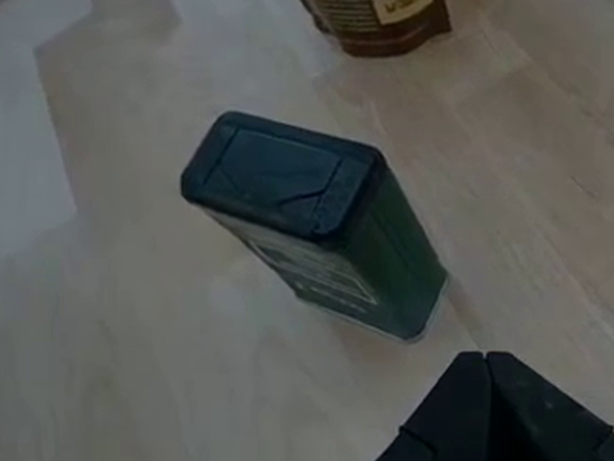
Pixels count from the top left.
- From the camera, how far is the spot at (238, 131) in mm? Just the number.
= 185
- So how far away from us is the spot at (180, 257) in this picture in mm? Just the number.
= 285
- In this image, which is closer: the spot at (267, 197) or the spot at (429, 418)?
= spot at (429, 418)
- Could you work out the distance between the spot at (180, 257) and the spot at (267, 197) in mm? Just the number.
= 123
